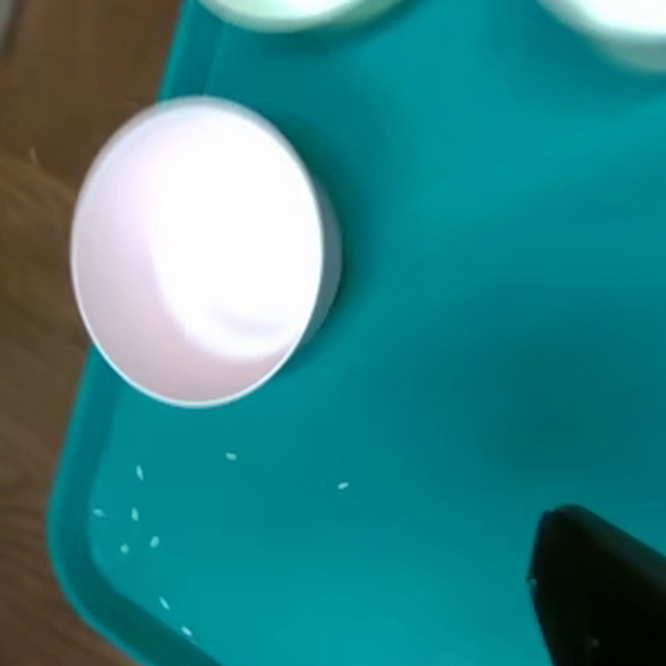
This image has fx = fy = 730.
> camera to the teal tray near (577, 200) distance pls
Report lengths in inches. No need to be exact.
10 inches
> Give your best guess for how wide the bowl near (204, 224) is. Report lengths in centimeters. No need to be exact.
11 centimeters
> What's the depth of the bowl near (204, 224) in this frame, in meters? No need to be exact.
0.32 meters
